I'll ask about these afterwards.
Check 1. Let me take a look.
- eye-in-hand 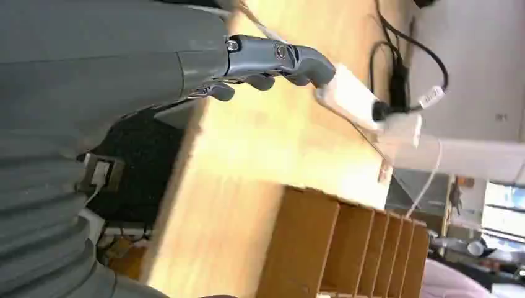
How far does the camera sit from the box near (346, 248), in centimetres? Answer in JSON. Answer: {"estimate_cm": 30.4}
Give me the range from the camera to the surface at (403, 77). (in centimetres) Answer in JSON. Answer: {"estimate_cm": 54.1}
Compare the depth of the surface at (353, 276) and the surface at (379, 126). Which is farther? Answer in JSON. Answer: {"estimate": "surface at (379, 126)"}
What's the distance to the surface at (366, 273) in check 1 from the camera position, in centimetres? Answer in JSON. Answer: {"estimate_cm": 30.5}
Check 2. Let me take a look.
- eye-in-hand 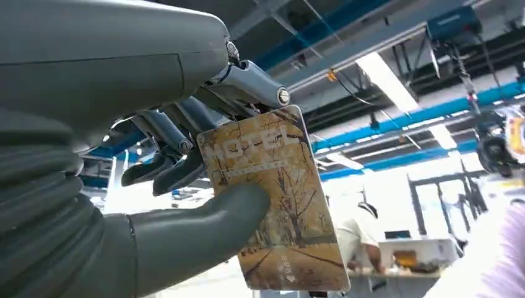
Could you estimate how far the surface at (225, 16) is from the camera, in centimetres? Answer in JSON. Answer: {"estimate_cm": 229.9}
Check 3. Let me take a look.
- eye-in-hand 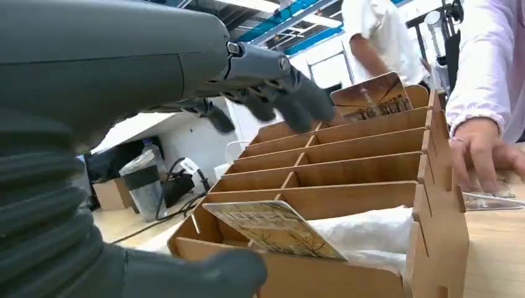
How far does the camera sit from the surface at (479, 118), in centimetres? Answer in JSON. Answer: {"estimate_cm": 38.3}
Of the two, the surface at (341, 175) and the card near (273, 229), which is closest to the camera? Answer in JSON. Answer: {"estimate": "card near (273, 229)"}
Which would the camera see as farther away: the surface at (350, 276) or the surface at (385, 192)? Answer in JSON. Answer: {"estimate": "surface at (385, 192)"}
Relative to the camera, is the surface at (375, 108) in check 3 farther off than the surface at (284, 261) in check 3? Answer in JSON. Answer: {"estimate": true}
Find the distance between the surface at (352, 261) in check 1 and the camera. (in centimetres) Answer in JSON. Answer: {"estimate_cm": 29.6}
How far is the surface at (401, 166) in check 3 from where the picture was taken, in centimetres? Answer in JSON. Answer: {"estimate_cm": 16.6}
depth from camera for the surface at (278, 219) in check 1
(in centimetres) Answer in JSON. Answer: {"estimate_cm": 31.2}
